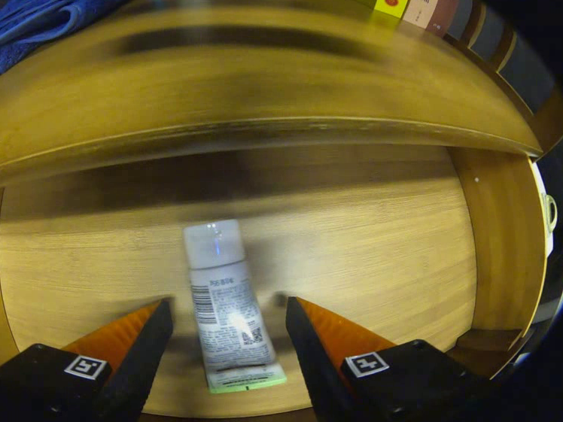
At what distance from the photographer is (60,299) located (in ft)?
0.404

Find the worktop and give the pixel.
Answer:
(209, 87)

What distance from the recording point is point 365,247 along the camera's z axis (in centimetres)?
17.8

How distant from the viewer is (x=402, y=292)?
17.9 centimetres

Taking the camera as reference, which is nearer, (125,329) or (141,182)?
(125,329)

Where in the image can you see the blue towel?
[44,12]

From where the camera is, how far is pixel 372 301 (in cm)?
17.3

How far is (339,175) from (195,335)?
0.171m

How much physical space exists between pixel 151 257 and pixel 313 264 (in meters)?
0.112

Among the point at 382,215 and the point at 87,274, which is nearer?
the point at 87,274

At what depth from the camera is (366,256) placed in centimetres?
17.7

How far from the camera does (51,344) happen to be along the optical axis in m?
0.110

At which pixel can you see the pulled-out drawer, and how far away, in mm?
(345, 245), 175 mm

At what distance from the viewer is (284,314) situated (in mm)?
161

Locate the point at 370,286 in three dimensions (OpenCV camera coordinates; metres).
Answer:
(0.071, 0.066, 0.174)

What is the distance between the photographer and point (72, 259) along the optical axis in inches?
5.18

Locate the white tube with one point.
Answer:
(228, 305)

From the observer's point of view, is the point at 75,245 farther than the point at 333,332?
Yes

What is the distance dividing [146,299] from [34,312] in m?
0.124

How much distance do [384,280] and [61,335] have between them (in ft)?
0.897

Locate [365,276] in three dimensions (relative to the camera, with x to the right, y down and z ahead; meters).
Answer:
(0.065, 0.056, 0.174)
